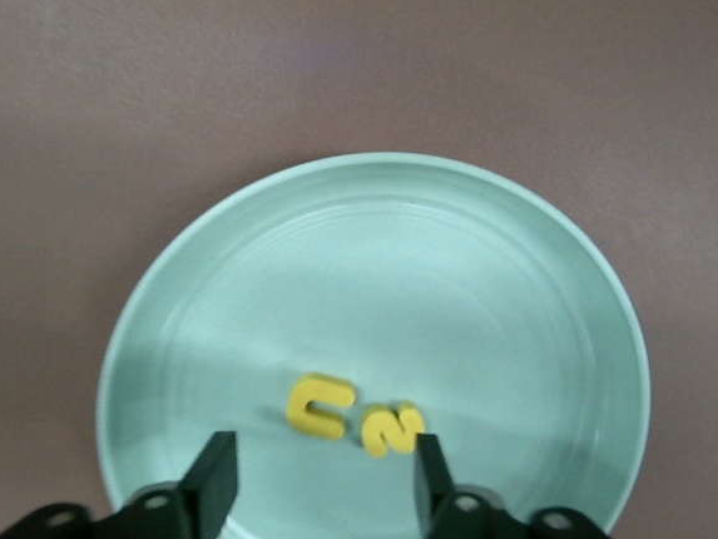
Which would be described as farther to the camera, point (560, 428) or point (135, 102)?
point (560, 428)

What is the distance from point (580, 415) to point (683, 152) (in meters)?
0.112

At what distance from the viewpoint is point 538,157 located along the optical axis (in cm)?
18.7

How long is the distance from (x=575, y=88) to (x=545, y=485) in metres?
0.159

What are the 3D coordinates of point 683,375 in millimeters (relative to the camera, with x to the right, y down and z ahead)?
(140, 46, 206)

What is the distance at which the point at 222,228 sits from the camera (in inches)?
6.40

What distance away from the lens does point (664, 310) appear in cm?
20.1

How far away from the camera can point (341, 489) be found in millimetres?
199

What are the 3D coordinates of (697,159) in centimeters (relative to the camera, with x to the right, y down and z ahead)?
(13.4, -4.3, 19.1)

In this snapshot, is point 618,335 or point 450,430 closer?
point 618,335

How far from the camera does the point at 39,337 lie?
0.605 ft

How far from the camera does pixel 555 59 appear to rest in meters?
0.181

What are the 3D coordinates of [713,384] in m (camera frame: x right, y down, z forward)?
(0.155, 0.050, 0.208)

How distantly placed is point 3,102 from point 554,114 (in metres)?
0.199

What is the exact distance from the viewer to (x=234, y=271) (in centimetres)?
17.6

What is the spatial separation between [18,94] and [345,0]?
4.70 inches

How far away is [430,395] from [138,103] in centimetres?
15.5

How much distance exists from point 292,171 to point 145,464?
12.1 centimetres

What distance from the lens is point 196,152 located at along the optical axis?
0.177 meters

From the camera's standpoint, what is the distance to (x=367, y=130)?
0.181 metres
